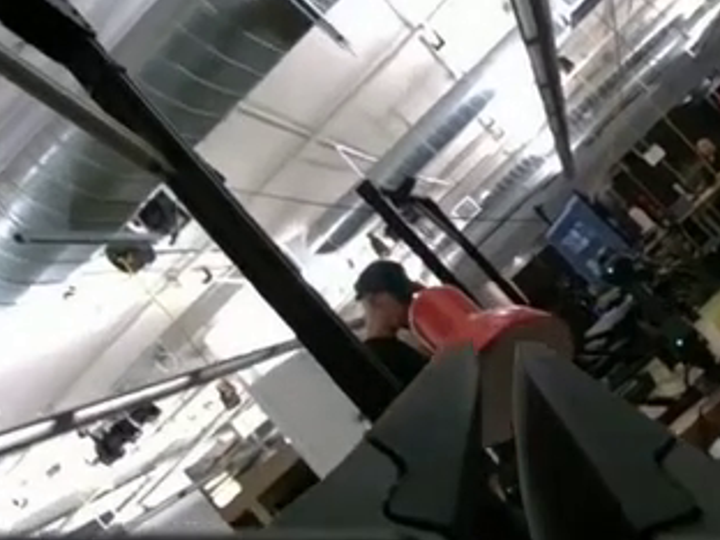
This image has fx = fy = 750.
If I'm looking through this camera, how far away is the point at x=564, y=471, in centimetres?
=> 8.1
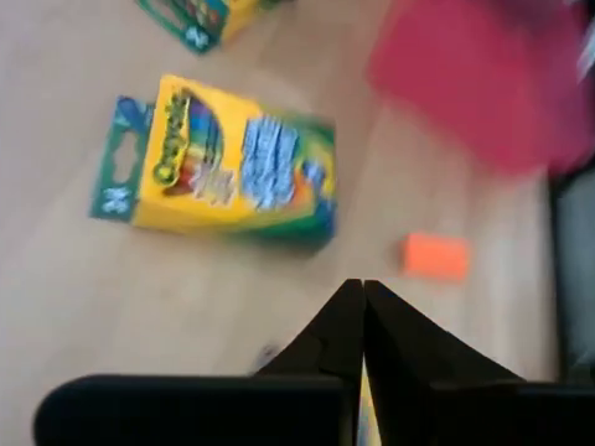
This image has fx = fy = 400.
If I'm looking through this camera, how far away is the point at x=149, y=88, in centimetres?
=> 22.8
